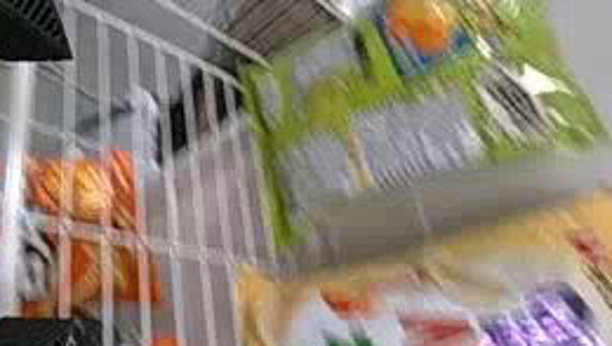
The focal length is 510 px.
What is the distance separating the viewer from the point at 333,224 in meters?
0.387

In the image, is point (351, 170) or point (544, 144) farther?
point (351, 170)

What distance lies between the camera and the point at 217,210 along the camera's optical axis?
48.7cm

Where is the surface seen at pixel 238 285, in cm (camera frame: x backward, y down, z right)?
(-34.4, 7.7, -4.7)

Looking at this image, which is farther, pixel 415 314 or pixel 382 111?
pixel 382 111

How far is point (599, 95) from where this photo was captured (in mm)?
346

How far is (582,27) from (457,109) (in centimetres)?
11.6

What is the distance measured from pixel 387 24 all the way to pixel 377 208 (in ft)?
0.427

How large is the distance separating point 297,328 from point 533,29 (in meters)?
0.232

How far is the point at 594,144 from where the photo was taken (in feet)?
0.996

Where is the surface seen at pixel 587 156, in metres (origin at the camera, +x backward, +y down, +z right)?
(-0.338, -0.010, 0.174)

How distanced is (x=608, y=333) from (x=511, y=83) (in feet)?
0.480

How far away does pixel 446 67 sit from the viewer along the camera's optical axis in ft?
1.115

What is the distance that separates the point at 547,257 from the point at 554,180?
0.237 feet

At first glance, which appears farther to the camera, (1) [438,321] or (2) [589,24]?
(2) [589,24]

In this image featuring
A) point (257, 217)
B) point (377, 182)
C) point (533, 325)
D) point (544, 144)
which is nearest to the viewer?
point (533, 325)

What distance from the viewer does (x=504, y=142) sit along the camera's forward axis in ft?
1.017

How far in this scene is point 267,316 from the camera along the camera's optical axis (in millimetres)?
317

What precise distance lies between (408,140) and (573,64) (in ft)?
0.409

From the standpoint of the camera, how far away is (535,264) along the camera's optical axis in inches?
11.43

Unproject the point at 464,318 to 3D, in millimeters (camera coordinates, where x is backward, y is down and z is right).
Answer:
(-277, 77, 83)

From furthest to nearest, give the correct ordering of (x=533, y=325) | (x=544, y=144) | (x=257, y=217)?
(x=257, y=217) > (x=544, y=144) > (x=533, y=325)

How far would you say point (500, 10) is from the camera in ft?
1.119
